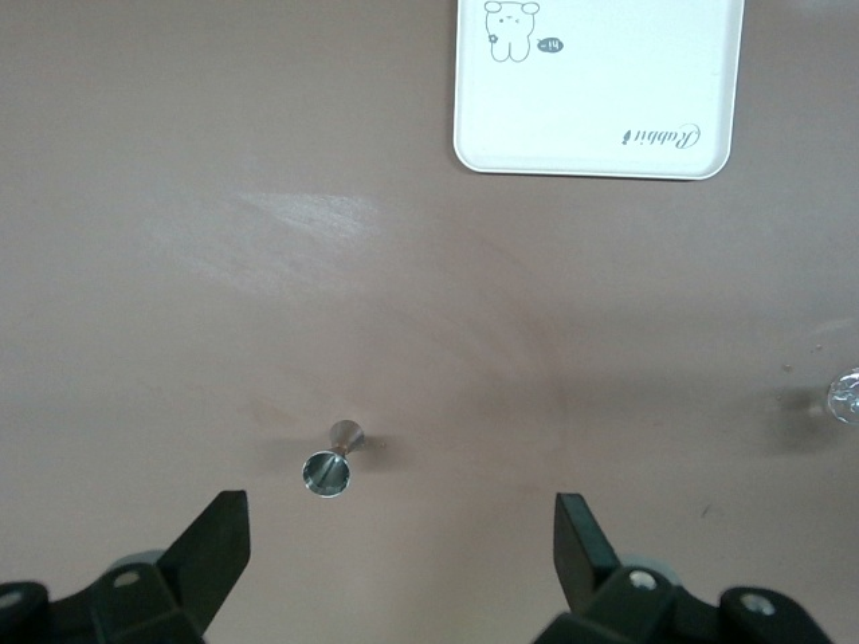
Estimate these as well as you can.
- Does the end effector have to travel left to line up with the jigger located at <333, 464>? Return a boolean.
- True
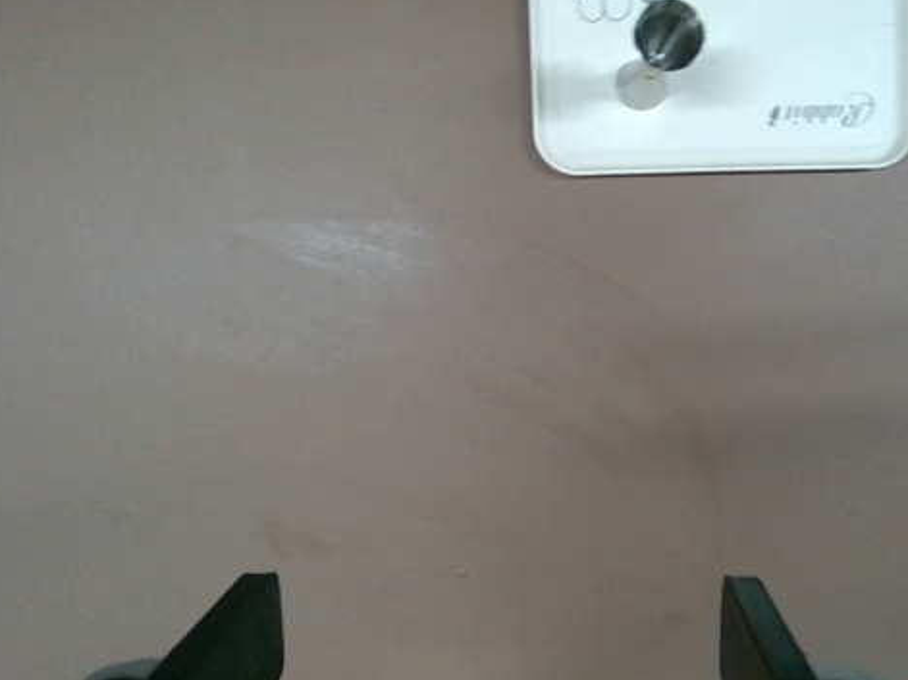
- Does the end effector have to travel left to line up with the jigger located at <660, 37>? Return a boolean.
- False
